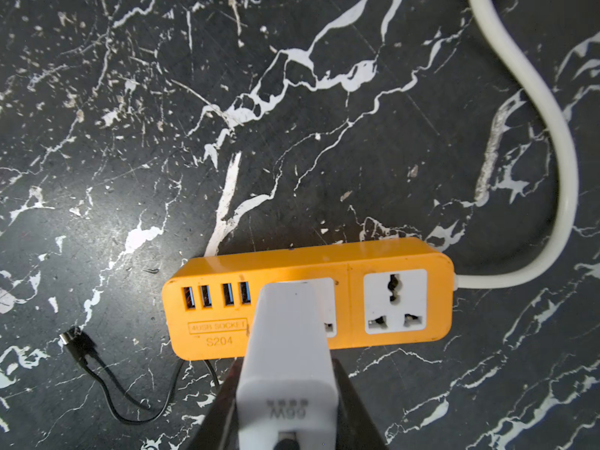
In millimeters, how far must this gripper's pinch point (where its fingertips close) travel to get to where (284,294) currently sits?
30

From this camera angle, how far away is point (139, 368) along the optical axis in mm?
180

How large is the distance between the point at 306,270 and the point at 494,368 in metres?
0.168

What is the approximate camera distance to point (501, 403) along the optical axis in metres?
0.197

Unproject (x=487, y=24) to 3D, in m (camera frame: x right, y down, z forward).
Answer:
(0.098, -0.098, 0.137)

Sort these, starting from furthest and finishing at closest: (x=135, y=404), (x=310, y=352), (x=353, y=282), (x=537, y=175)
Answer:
(x=135, y=404) → (x=537, y=175) → (x=353, y=282) → (x=310, y=352)

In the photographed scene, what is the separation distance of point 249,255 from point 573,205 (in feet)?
0.659

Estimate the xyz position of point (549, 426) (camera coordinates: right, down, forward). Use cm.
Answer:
(19.4, 14.7, 20.3)

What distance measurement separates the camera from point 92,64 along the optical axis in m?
0.140

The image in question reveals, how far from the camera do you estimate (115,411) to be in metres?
0.186

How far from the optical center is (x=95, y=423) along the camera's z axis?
188mm

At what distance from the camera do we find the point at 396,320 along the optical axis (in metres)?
0.139

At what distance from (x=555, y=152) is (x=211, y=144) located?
0.207 m

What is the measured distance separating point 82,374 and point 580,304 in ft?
1.184

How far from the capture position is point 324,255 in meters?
0.143

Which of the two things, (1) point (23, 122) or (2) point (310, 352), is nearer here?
(2) point (310, 352)

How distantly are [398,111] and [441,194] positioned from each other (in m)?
0.056

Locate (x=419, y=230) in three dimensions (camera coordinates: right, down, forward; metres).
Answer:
(0.077, 0.003, 0.167)

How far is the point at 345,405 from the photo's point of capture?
7.0 cm

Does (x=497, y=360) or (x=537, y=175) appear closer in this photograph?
(x=537, y=175)

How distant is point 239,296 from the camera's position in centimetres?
13.7

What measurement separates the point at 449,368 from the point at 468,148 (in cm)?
14.5

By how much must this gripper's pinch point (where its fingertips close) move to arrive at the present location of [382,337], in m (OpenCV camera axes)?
(0.049, 0.006, 0.046)

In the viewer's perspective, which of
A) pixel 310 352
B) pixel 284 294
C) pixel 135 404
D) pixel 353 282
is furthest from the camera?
pixel 135 404

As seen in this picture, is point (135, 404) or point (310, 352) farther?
point (135, 404)

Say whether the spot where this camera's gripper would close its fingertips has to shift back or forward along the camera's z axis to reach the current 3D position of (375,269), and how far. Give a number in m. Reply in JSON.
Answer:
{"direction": "forward", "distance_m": 0.040}

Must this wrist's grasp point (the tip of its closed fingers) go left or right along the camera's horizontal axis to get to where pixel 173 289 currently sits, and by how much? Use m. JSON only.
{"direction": "left", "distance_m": 0.067}
